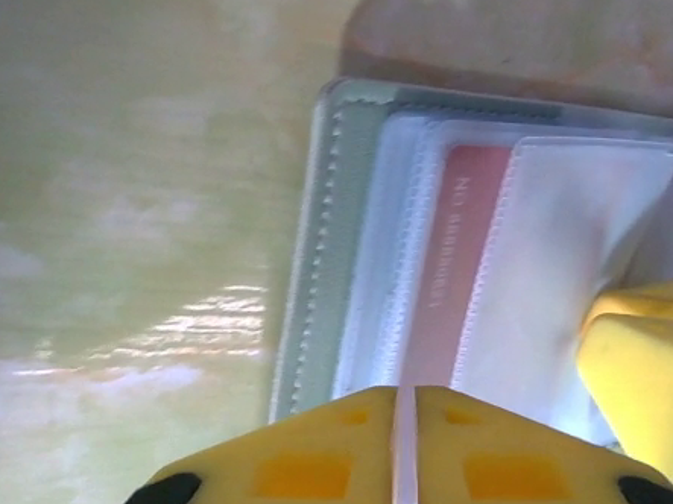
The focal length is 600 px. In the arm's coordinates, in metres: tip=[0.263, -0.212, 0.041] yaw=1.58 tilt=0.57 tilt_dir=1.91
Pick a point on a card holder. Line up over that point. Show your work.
Card holder: at (312, 269)
Spot straight below the gripper: (346, 316)
Error right in the image: about -0.005 m
Error up in the image: about 0.009 m
Image right, in the arm's axes = (cos(yaw), sin(yaw)) = (cos(1.58), sin(1.58)) = (-0.009, 1.000)
Image up, in the arm's axes = (-sin(yaw), cos(yaw)) = (-1.000, -0.009)
Move = error right * image right + error up * image up = -0.005 * (-0.009, 1.000) + 0.009 * (-1.000, -0.009) = (-0.009, -0.005) m
New position = tip + move = (0.263, -0.212) + (-0.009, -0.005) = (0.254, -0.217) m
Distance to move = sqrt((-0.009)^2 + (-0.005)^2) = 0.010 m
Lined up before moving (within 0.02 m)? 0.010 < 0.02, so yes
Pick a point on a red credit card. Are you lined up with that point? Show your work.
Red credit card: at (464, 254)
Spot straight below the gripper: (346, 316)
Error right in the image: about 0.026 m
Error up in the image: about 0.007 m
Image right, in the arm's axes = (cos(yaw), sin(yaw)) = (cos(1.58), sin(1.58)) = (-0.009, 1.000)
Image up, in the arm's axes = (-sin(yaw), cos(yaw)) = (-1.000, -0.009)
Move = error right * image right + error up * image up = 0.026 * (-0.009, 1.000) + 0.007 * (-1.000, -0.009) = (-0.007, 0.026) m
New position = tip + move = (0.263, -0.212) + (-0.007, 0.026) = (0.256, -0.186) m
Distance to move = sqrt((-0.007)^2 + 0.026^2) = 0.027 m
Lined up (within 0.02 m)? 0.027 >= 0.02, so no
